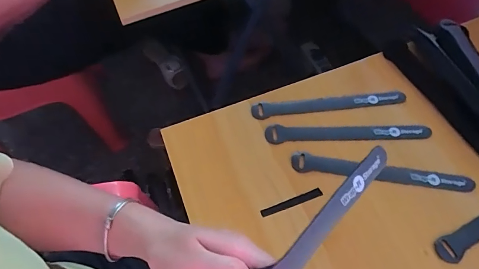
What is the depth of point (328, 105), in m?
0.466
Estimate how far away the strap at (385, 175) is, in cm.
41.2
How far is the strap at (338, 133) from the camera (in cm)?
44.2
